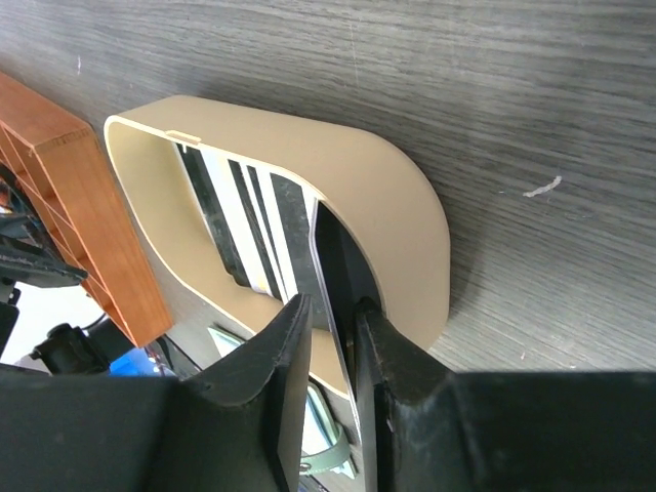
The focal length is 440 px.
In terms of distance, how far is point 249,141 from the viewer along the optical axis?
151 millimetres

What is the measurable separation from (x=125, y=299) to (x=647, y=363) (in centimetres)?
47.1

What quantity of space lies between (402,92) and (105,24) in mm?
217

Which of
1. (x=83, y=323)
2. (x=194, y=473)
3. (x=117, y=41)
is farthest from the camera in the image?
(x=83, y=323)

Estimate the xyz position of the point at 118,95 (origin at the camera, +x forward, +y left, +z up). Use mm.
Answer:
(306, 143, 103)

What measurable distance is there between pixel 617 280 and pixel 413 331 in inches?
2.43

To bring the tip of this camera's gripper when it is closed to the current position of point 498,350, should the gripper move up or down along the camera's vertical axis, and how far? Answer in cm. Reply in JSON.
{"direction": "down", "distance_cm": 2.0}

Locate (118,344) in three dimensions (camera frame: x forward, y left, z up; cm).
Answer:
(67.5, 31.7, -15.0)

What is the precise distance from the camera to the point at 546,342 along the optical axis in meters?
0.148

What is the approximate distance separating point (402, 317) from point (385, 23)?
89 mm

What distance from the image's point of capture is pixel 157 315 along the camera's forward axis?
0.518 metres

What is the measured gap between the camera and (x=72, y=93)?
37.6cm

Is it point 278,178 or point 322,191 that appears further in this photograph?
point 278,178

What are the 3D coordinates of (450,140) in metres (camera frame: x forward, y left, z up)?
(0.136, -0.038, 0.032)

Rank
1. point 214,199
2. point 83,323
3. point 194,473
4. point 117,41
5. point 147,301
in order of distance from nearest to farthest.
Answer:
point 194,473, point 214,199, point 117,41, point 147,301, point 83,323

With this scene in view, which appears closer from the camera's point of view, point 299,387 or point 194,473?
point 194,473

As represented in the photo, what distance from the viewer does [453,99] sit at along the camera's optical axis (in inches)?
5.05

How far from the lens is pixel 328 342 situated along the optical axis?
201mm

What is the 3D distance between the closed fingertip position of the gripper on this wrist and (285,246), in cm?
4.7

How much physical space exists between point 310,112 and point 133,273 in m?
0.365

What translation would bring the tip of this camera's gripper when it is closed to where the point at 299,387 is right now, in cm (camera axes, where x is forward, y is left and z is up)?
(-4.2, 0.8, -1.5)

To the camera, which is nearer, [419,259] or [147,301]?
[419,259]

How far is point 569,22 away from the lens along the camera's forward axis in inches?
3.86

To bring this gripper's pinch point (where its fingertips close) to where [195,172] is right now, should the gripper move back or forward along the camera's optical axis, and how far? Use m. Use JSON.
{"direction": "forward", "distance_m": 0.066}

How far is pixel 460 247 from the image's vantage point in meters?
0.155

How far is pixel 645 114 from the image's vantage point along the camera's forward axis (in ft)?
0.315

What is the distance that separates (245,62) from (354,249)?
102mm
